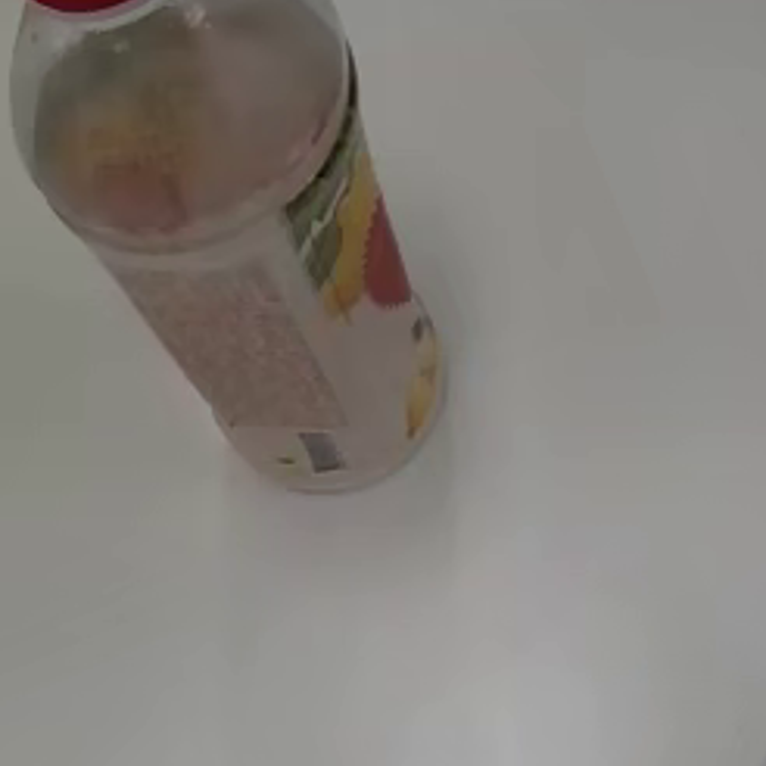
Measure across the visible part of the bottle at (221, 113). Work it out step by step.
True size ≈ 6.3 cm
Endpoints: (33, 176), (352, 70)
Apparent size = √((352 − 33)² + (176 − 70)²) = 336 px
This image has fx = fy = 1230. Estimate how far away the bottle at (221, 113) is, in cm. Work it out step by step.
Depth = focal length × true size ÷ apparent size = 1230 × 6.3 ÷ 336 = 23.1 cm
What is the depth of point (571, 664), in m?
0.34
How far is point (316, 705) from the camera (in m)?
0.35
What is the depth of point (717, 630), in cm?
33.3
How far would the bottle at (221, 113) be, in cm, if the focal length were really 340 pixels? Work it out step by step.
Depth = focal length × true size ÷ apparent size = 340 × 6.3 ÷ 336 = 6.4 cm
